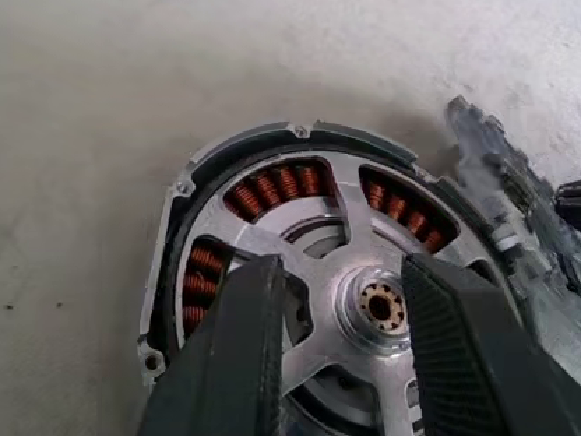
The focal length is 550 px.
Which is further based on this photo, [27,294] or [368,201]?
[368,201]

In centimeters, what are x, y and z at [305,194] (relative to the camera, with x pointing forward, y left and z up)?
(12.8, -0.3, 0.5)

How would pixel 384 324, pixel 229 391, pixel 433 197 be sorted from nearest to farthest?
pixel 229 391 → pixel 384 324 → pixel 433 197

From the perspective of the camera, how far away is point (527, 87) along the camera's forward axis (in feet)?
0.797

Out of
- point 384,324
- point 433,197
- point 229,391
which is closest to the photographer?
point 229,391

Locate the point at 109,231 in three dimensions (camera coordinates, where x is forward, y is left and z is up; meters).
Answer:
(0.113, 0.038, -0.003)

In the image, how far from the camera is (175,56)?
0.148m

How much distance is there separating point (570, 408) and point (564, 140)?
0.200m

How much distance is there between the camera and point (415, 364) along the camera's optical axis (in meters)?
0.107

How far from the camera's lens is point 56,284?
0.341ft

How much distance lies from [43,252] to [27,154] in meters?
0.023

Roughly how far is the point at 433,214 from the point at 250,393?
107mm

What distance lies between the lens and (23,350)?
97mm

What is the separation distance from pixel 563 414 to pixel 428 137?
0.428ft

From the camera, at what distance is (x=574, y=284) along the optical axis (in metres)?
0.161

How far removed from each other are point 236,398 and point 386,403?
6.5 cm

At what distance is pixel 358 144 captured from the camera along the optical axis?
157 millimetres

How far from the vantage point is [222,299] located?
0.093 m

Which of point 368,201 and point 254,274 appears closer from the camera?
point 254,274

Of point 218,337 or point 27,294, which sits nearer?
point 218,337

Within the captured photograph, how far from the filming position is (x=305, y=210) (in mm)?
125

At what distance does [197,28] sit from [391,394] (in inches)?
4.40

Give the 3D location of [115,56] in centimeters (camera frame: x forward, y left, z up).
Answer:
(13.7, 4.4, 4.1)
